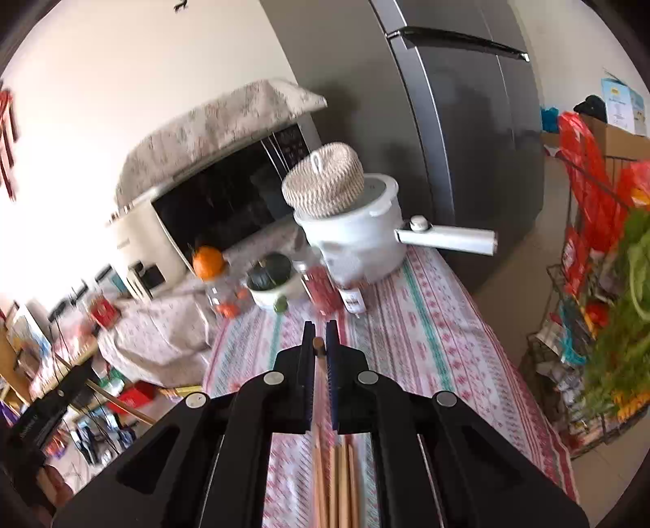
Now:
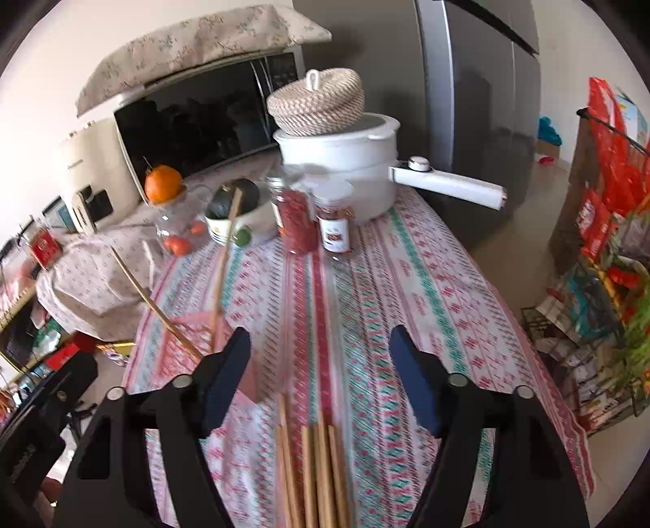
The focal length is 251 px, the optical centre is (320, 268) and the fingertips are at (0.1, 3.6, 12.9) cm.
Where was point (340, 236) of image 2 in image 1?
[356, 301]
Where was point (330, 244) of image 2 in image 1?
[349, 307]
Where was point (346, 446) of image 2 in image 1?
[360, 459]
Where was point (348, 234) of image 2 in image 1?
[363, 298]
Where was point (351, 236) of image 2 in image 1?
[366, 298]
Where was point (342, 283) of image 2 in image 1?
[362, 337]
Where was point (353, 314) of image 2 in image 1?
[370, 362]
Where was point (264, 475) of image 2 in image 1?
[303, 481]
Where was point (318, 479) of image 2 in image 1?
[339, 482]
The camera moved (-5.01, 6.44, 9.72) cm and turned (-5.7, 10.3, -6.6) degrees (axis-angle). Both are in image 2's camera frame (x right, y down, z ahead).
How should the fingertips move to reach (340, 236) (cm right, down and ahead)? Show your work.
In image 1: (356, 301)
Lens distortion: small
Corrected for the turn = (356, 301) rotated by (5.7, -10.3, 6.6) degrees = (308, 277)
Parallax in y = 277 - 236 = 41 px
Pixels from centre = 277 - 268 = 9 px
Depth = (focal length · move down - pixels from centre · move ahead) / parallax = (251 · 6.44 - 9 · 9.72) / 41 = (1616.44 - 87.48) / 41 = 1528.96 / 41 = 37.3 cm
Right of the camera = (x - centre x) · depth / focal length = (340 - 320) · 37.3 / 251 = 3.0 cm
Down from the camera = (y - centre y) · depth / focal length = (236 - 268) · 37.3 / 251 = -4.8 cm
From the fingertips = (right, down, depth) - fingertips = (3.0, -4.8, 37.3) - (0.1, 3.6, 12.9) = (2.9, -8.4, 24.4) cm
Is that point where the fingertips would close? no
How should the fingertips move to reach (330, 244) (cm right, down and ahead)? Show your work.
In image 1: (349, 307)
Lens distortion: small
Corrected for the turn = (349, 307) rotated by (5.7, -10.3, 6.6) degrees = (301, 282)
Parallax in y = 282 - 244 = 38 px
Pixels from centre = 282 - 268 = 14 px
Depth = (focal length · move down - pixels from centre · move ahead) / parallax = (251 · 6.44 - 14 · 9.72) / 38 = (1616.44 - 136.08) / 38 = 1480.36 / 38 = 39.0 cm
Right of the camera = (x - centre x) · depth / focal length = (330 - 320) · 39.0 / 251 = 1.6 cm
Down from the camera = (y - centre y) · depth / focal length = (244 - 268) · 39.0 / 251 = -3.7 cm
From the fingertips = (right, down, depth) - fingertips = (1.6, -3.7, 39.0) - (0.1, 3.6, 12.9) = (1.5, -7.3, 26.1) cm
Is that point where the fingertips would close? no
